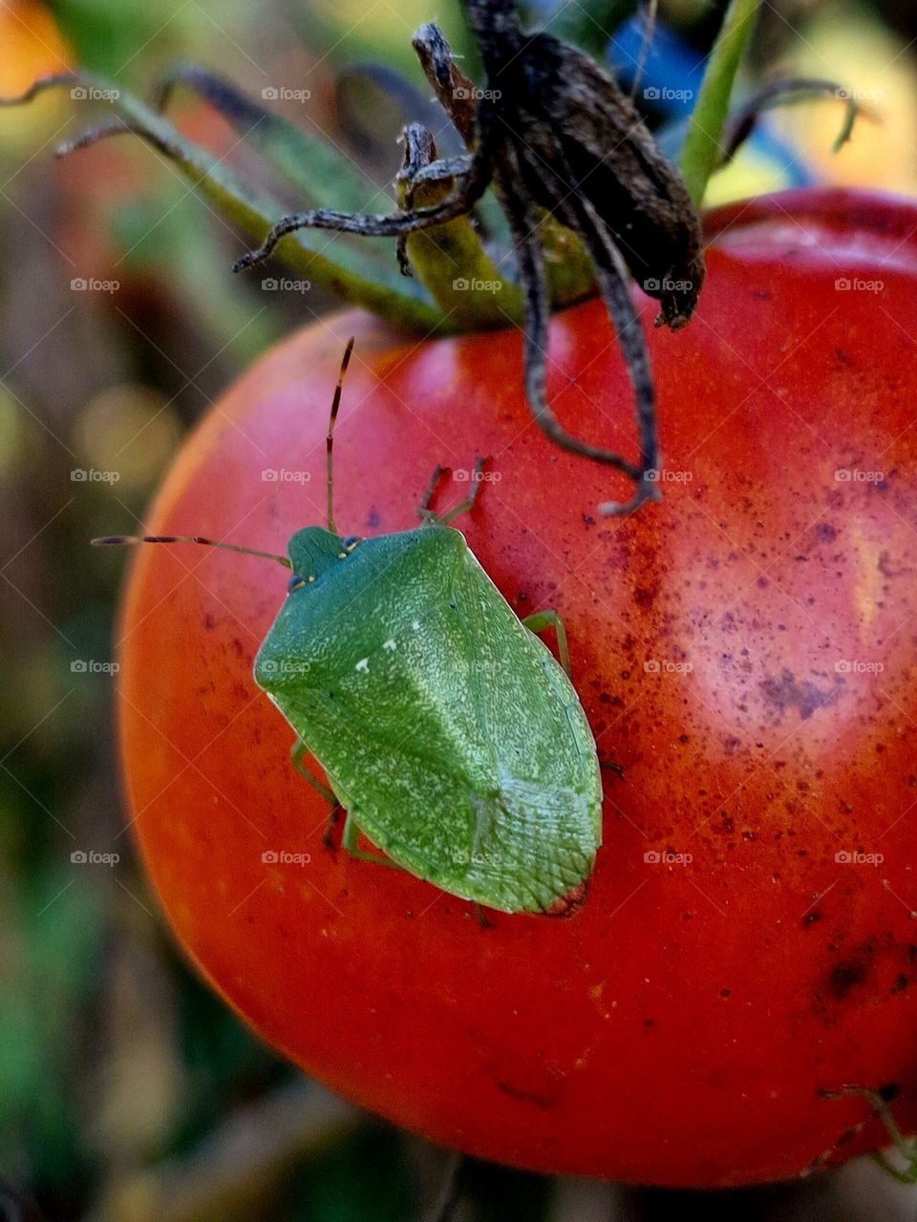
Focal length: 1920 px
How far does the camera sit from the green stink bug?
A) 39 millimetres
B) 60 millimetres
B) 60 millimetres
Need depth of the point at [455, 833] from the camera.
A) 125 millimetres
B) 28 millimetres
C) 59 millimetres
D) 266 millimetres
C) 59 millimetres
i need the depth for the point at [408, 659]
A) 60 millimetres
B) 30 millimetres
A) 60 millimetres
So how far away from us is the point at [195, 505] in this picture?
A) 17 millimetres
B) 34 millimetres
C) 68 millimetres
C) 68 millimetres
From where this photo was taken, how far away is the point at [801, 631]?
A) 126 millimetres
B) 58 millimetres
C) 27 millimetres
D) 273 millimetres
B) 58 millimetres
